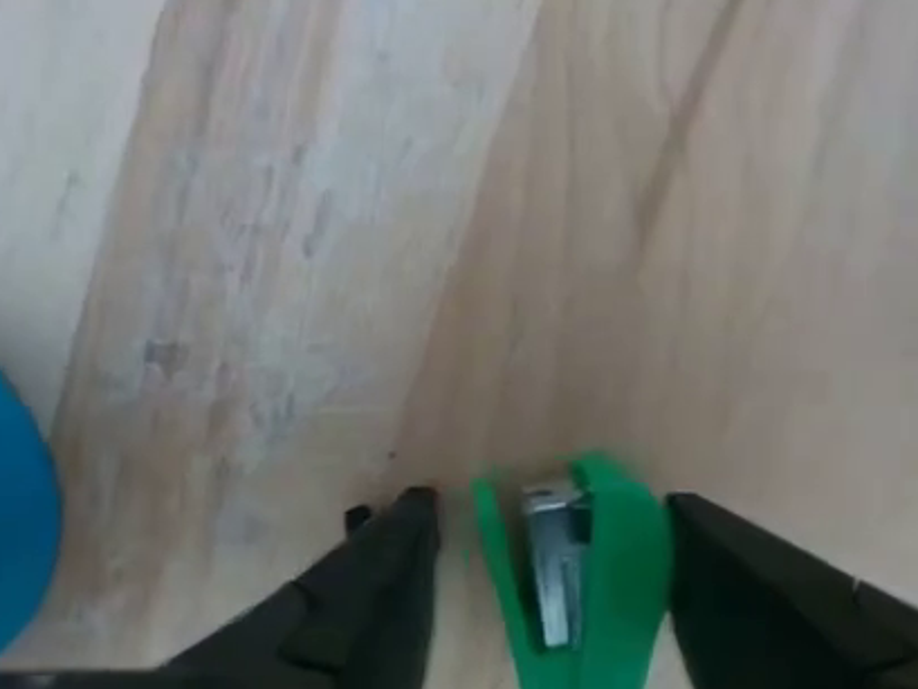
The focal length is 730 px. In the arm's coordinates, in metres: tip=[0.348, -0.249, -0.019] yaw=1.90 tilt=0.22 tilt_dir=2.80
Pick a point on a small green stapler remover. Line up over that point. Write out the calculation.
Small green stapler remover: pixel (571, 586)
Where the gripper would land: (542, 514)
Offset right in the picture ≈ -0.002 m
Offset up in the picture ≈ -0.002 m
Picture right, in the arm's axes = (cos(yaw), sin(yaw)) = (cos(1.90), sin(1.90)) = (-0.323, 0.946)
Picture up, in the arm's axes = (-sin(yaw), cos(yaw)) = (-0.946, -0.323)
Move = offset right × picture right + offset up × picture up = -0.002 × (-0.323, 0.946) + (-0.002) × (-0.946, -0.323) = (0.003, -0.001) m
New position = tip + move = (0.348, -0.249) + (0.003, -0.001) = (0.351, -0.250) m
Length of the move = √(0.003² + (-0.001)²) = 0.003 m
Lined up before moving (within 0.02 m)? 0.003 < 0.02, so yes
